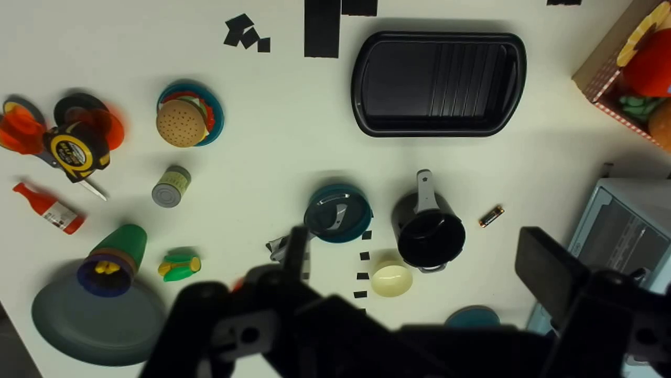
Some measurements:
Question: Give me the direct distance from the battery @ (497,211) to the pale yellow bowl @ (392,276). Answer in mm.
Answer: 231

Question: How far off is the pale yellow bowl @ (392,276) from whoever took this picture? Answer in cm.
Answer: 75

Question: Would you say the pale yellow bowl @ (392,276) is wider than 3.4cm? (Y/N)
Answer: Y

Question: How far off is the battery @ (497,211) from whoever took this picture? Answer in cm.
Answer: 70

